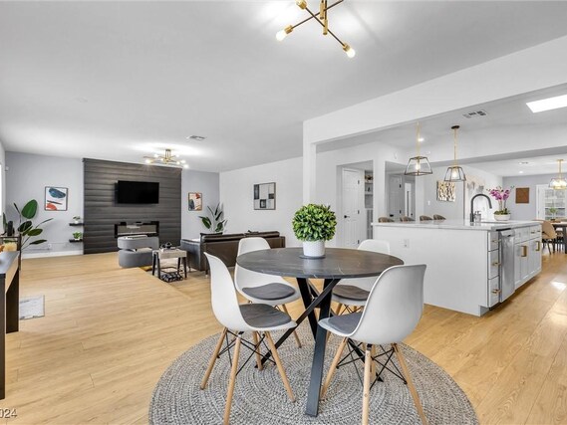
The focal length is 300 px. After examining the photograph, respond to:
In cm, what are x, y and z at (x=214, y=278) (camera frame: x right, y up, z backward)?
(-37, -36, -160)

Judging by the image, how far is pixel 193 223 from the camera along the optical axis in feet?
30.1

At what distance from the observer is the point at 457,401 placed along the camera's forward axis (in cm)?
168

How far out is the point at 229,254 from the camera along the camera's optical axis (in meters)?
4.93

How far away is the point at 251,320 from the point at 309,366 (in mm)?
705

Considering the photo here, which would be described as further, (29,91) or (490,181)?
(490,181)

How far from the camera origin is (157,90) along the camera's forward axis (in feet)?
10.4

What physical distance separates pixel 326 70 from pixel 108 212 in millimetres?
6975

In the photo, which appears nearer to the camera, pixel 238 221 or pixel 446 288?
pixel 446 288

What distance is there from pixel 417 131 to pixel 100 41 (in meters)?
4.32

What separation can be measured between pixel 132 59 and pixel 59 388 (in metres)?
2.50

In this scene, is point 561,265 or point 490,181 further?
point 490,181

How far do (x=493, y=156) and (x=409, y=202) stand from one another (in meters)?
2.51

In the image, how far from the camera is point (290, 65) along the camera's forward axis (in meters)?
2.63

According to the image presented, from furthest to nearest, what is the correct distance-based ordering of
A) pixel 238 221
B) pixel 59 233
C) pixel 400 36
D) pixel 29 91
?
pixel 238 221, pixel 59 233, pixel 29 91, pixel 400 36

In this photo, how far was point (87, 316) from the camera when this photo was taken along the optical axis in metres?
2.95

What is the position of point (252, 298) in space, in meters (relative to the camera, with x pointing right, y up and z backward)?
(-0.22, -0.60, -2.07)

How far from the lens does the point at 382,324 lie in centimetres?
137

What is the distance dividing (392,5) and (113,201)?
777 cm

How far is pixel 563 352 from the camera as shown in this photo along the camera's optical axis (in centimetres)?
226

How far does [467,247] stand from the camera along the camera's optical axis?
10.2 feet

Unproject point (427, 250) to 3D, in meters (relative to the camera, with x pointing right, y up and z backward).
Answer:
(1.65, -0.43, -3.41)

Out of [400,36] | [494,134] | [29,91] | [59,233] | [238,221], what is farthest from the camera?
[238,221]
